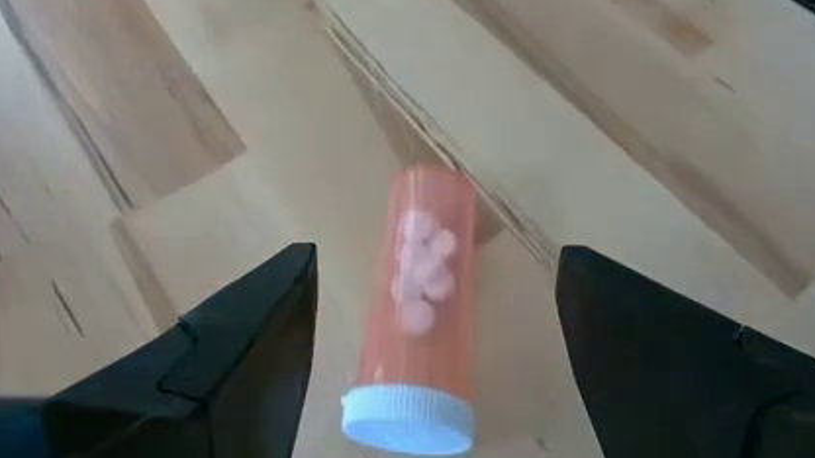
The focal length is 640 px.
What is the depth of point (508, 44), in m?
0.208
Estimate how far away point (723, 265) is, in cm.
16.2
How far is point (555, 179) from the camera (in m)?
0.178
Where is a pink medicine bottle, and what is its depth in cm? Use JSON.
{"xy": [408, 402], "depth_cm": 12.4}
